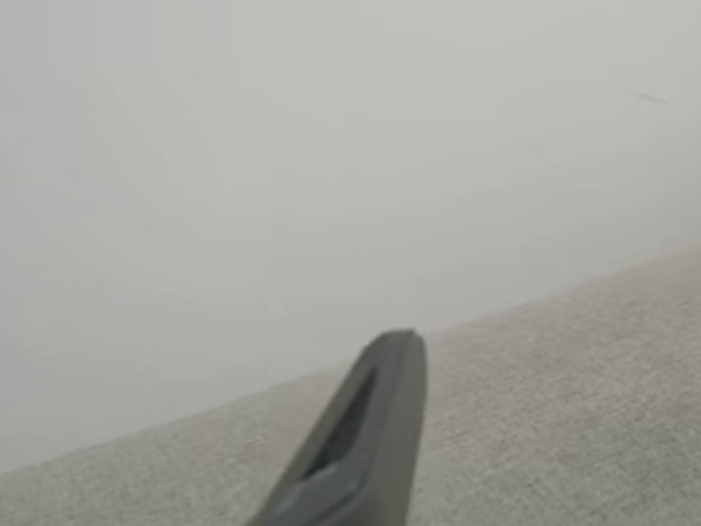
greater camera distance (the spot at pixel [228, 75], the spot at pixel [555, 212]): The spot at pixel [555, 212].
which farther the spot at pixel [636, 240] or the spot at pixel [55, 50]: The spot at pixel [636, 240].
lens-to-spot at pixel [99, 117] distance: 39 centimetres.
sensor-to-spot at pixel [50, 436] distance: 44 centimetres.
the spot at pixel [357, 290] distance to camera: 47 centimetres.
